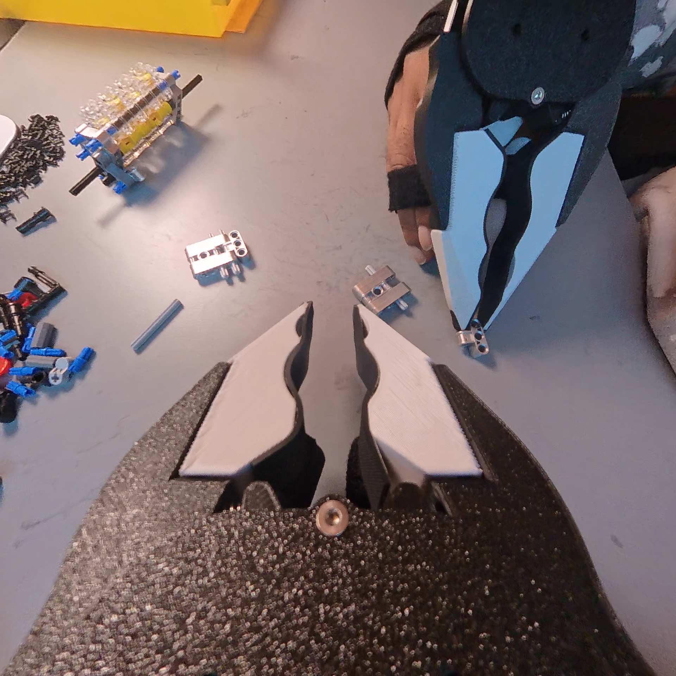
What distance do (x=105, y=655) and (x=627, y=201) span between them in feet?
1.14

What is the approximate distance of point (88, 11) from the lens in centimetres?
29.1

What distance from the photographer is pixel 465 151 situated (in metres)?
0.13

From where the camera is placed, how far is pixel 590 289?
191mm

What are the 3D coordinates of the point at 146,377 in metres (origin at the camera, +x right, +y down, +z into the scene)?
(-0.114, 0.024, 0.169)

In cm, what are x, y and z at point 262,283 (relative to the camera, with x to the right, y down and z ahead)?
(-5.1, -3.7, 19.3)

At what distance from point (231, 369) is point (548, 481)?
0.292 feet

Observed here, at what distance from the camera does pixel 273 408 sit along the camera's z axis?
7.9cm

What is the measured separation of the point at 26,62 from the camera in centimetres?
28.2

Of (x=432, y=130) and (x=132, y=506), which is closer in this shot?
(x=132, y=506)

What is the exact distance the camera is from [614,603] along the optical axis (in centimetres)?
13.1

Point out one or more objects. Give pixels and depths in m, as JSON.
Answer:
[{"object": "grey slotted plastic block", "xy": [382, 292], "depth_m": 0.186}, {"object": "grey table", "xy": [311, 153], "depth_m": 0.239}, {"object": "matte grey tabletop", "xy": [329, 128], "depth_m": 0.250}]

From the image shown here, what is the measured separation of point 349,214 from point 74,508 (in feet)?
0.79

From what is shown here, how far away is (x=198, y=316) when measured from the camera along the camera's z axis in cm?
18.4

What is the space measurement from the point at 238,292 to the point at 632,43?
0.34 meters

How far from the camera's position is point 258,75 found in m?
0.28

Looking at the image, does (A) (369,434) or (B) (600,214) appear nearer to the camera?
(A) (369,434)

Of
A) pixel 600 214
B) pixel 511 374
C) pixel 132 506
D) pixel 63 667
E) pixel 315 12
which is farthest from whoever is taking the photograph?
pixel 315 12
